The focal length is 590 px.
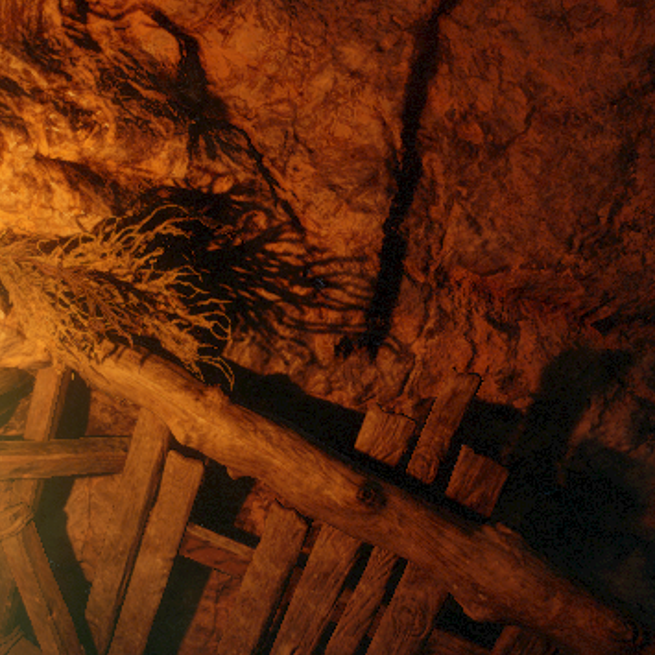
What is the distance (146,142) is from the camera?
3004 millimetres

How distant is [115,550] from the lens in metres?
4.04

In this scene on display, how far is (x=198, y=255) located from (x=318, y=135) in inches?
39.1

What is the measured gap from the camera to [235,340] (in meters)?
3.72

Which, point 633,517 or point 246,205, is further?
point 633,517

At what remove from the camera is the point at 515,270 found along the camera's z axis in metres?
3.43

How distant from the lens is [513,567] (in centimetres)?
303

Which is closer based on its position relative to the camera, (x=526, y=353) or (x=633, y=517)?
(x=526, y=353)

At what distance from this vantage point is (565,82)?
314 centimetres

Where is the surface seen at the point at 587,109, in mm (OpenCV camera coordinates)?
(1318, -1142, 3154)

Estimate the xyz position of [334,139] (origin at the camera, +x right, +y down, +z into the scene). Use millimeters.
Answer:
(31, -1092, 3325)

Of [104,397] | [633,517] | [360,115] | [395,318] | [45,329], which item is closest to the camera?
[45,329]

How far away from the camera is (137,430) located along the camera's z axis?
12.3ft

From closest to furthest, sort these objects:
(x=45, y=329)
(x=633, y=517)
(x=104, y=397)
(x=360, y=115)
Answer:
1. (x=45, y=329)
2. (x=360, y=115)
3. (x=633, y=517)
4. (x=104, y=397)

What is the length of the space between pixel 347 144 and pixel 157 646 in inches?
153

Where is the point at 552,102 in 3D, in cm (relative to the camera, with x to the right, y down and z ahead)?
(114, -118, 313)

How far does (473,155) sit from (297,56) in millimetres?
1095

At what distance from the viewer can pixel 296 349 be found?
3.71 meters

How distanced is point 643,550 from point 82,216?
12.4 feet

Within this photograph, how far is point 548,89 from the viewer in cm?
313

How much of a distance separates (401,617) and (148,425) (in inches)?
70.9

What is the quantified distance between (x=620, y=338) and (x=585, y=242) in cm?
65

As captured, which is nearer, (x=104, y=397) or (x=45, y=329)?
(x=45, y=329)
